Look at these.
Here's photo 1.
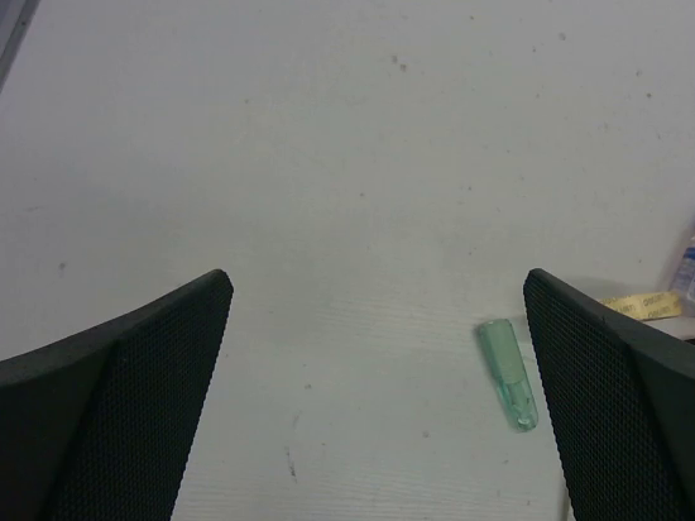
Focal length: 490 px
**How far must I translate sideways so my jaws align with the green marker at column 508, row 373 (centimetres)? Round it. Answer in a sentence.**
Centering the tool tip on the green marker at column 508, row 373 calls for a sideways translation of 9 cm right.

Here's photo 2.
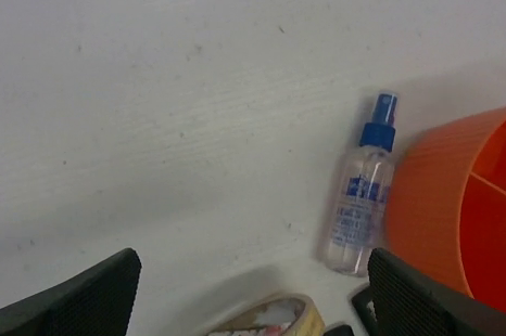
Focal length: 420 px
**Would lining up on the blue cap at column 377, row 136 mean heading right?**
yes

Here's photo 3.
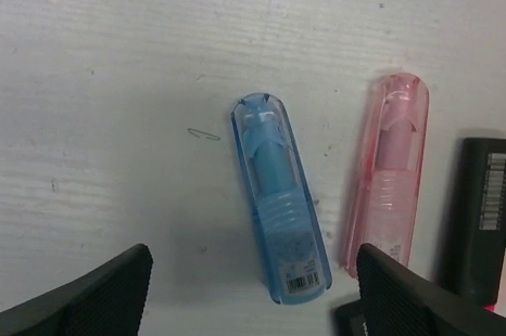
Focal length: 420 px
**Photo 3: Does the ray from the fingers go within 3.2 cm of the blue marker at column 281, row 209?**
yes

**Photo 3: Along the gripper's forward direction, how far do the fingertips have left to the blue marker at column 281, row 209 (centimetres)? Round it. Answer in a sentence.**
The approach depth from the fingertips to the blue marker at column 281, row 209 is about 3 cm.

